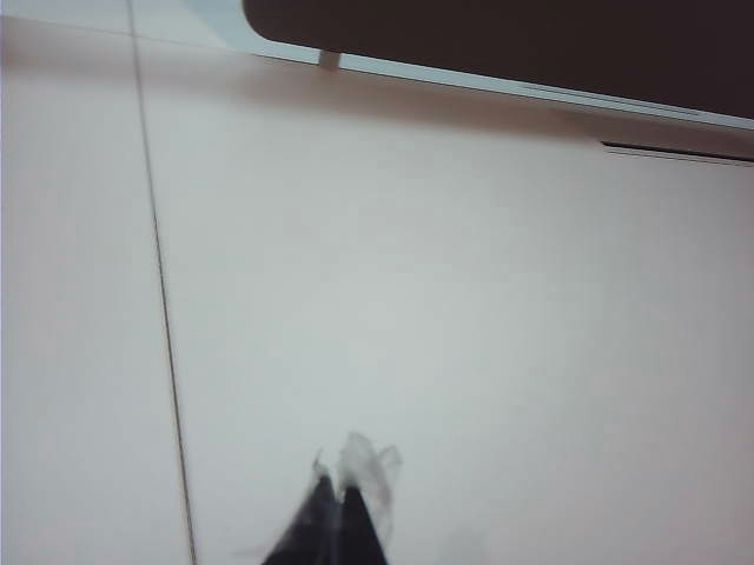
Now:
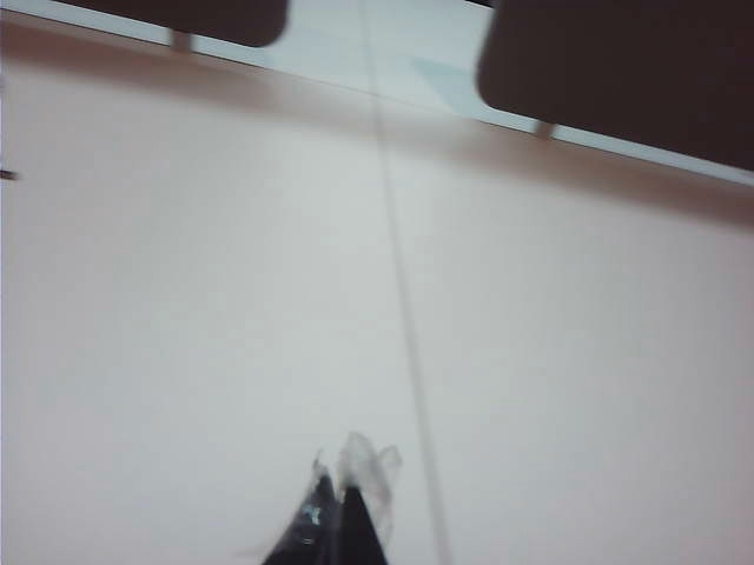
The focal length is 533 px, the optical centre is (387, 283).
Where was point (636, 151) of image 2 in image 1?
[425, 74]
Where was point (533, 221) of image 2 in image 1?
[318, 153]
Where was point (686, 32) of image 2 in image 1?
out of view
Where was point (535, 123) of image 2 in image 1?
[317, 53]
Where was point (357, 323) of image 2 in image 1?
[106, 285]
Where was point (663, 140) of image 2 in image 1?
[446, 60]
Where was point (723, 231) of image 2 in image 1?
[505, 140]
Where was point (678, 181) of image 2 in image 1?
[465, 99]
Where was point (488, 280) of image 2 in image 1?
[267, 218]
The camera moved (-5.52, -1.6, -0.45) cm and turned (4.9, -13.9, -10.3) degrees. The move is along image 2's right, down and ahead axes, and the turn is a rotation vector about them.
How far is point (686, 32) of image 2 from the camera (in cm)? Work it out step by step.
Same point in image 1: out of view, so can't triangulate
Estimated depth ~ 54.1 cm
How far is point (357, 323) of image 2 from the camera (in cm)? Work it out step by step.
Same point in image 1: (106, 285)
Lens distortion: small
Without the rotation = (106, 285) rotated by (-4.9, 13.9, 10.3) degrees = (254, 294)
Shift in x = 254 - 357 = -103 px
Pixels from centre = 254 - 387 = -133 px
Depth = (focal length * move right - pixels from centre * move ahead) / shift = (533 * (-5.52) - (-133) * (-0.45)) / (-103) = (-2942.16 - 59.85) / (-103) = -3002.01 / (-103) = 29.1 cm
